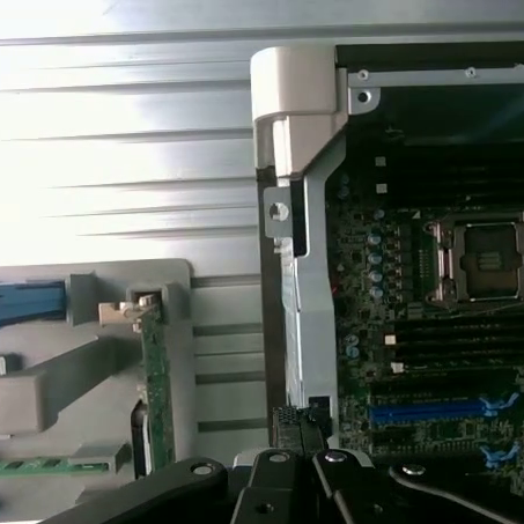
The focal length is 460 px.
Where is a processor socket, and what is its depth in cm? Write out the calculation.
Location: (488, 253)
Edge pixels: (485, 213), (489, 301)
Span in the image = sqrt((489 - 485)**2 + (301 - 213)**2) = 88 px
Physical span ~ 7.0 cm
Depth = focal length * physical span / span in the image = 460 * 7.0 / 88 = 36.6 cm
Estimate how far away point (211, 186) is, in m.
0.371
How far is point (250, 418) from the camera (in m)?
0.377
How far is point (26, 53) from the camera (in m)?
0.363
